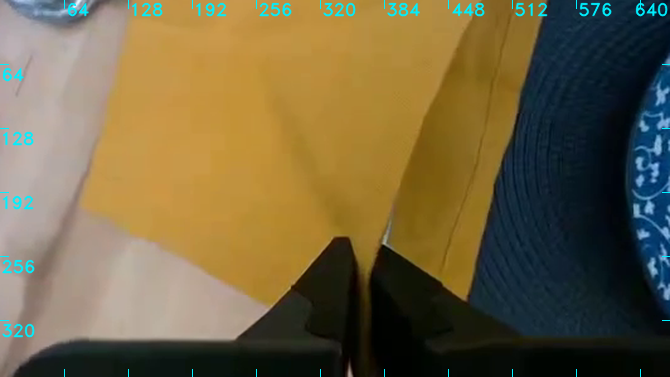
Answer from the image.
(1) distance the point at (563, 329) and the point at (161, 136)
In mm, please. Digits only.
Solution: 240
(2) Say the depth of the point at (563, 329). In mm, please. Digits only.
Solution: 205
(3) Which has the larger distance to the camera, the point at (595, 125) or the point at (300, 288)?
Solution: point at (595, 125)
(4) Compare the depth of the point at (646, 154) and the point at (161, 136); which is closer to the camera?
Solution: point at (646, 154)
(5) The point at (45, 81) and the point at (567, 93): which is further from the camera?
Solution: point at (45, 81)
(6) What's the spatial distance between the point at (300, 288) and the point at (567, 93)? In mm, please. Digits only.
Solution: 196
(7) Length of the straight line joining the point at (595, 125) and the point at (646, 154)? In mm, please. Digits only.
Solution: 27
